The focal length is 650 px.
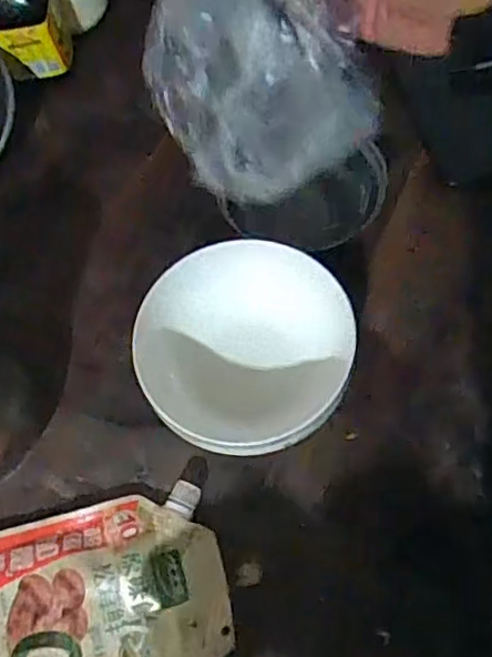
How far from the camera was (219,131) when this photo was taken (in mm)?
399

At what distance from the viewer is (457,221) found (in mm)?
583

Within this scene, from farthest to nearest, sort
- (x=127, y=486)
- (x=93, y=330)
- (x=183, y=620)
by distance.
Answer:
1. (x=93, y=330)
2. (x=127, y=486)
3. (x=183, y=620)

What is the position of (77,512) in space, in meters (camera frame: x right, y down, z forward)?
(-0.123, 0.134, 0.475)

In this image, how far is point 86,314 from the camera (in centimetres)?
57.5

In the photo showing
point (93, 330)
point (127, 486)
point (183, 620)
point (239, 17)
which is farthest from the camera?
point (93, 330)

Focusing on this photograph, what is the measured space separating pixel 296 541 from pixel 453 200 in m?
0.330

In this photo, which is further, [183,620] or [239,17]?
[183,620]

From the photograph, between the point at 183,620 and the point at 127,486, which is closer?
the point at 183,620

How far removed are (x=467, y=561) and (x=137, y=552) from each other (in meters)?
0.228

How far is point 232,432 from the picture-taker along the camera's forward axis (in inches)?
19.37

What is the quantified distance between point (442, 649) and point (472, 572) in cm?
5.5

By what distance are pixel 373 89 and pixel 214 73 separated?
0.090 meters

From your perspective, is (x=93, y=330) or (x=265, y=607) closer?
(x=265, y=607)

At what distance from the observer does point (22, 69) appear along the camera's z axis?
721mm

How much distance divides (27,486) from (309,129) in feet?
1.119

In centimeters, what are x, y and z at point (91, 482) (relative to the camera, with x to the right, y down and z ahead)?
(-11.7, 11.7, 49.7)

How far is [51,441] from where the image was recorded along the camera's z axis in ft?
1.698

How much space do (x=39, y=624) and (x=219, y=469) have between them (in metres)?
0.159

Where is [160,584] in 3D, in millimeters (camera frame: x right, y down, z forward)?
(-58, 175, 443)

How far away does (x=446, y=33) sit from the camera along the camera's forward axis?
1.152ft

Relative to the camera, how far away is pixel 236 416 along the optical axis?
1.632 ft

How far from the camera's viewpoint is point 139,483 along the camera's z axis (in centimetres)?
48.6
